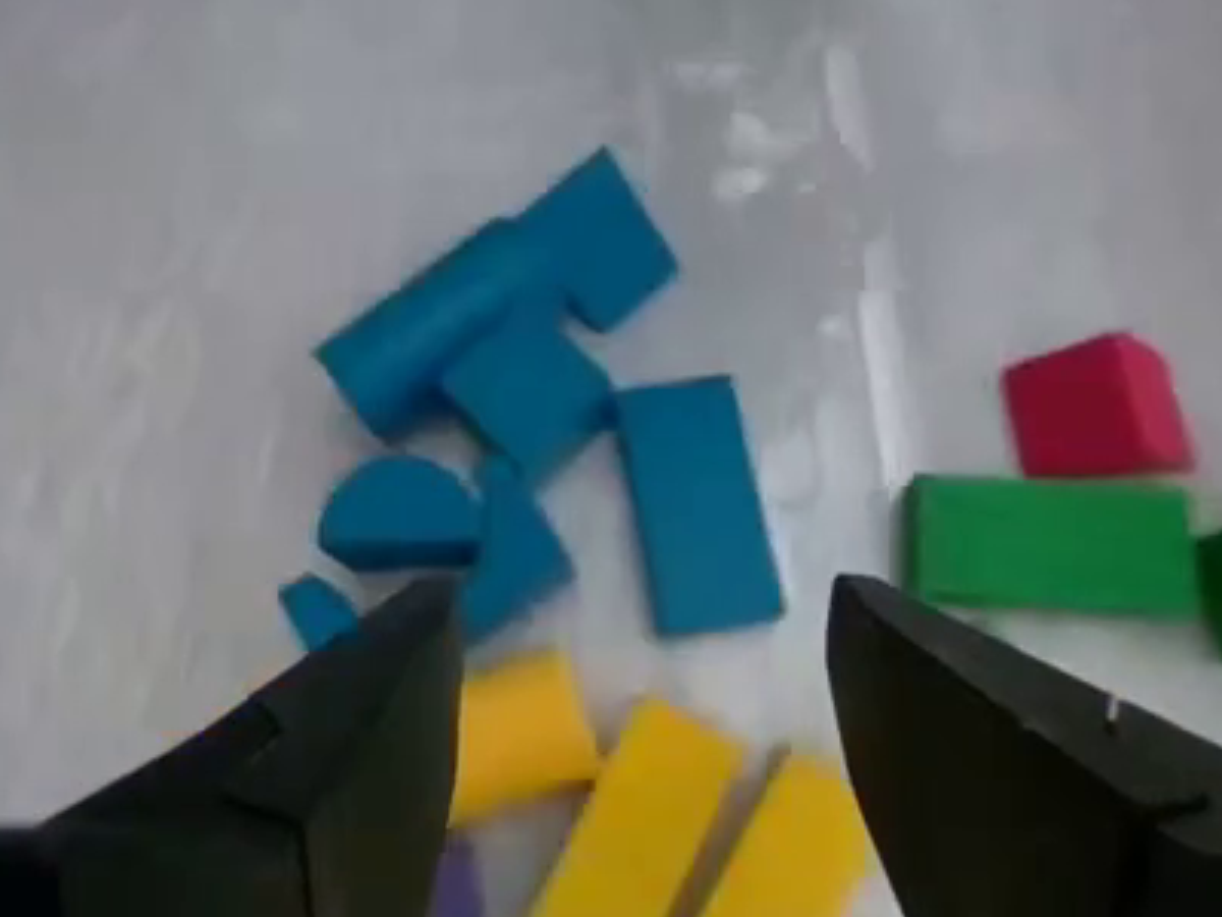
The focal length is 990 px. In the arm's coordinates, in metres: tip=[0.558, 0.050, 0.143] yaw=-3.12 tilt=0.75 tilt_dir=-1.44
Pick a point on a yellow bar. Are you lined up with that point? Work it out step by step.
Yellow bar: pixel (636, 814)
Where the gripper would land if lowered straight down: (650, 731)
Offset right in the image: about -0.003 m
Offset up in the image: about -0.017 m
Image right, in the arm's axes = (cos(yaw), sin(yaw)) = (cos(-3.12), sin(-3.12)) = (-1.000, -0.022)
Image up, in the arm's axes = (-sin(yaw), cos(yaw)) = (0.022, -1.000)
Move = offset right * image right + offset up * image up = -0.003 * (-1.000, -0.022) + (-0.017) * (0.022, -1.000) = (0.003, 0.017) m
Goal = tip + move = (0.558, 0.050) + (0.003, 0.017) = (0.561, 0.067) m
Distance to move = sqrt(0.003^2 + 0.017^2) = 0.017 m
Lined up (within 0.02 m)? 0.017 < 0.02, so yes
